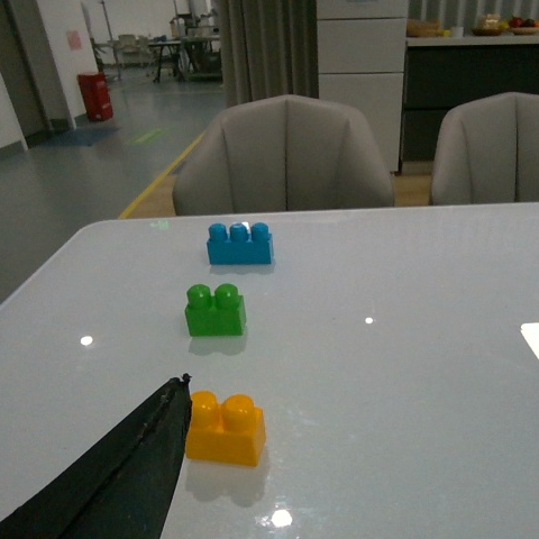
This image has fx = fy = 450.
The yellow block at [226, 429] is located 0.295 metres from the end effector's fingertips.
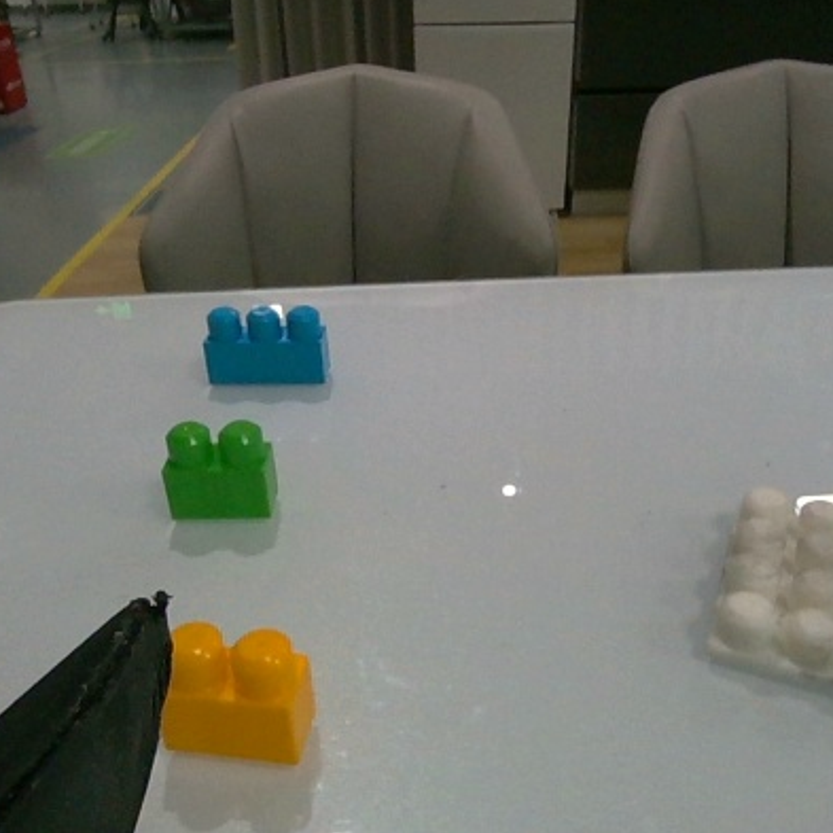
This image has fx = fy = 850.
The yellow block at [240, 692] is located 0.295 metres from the end effector's fingertips.
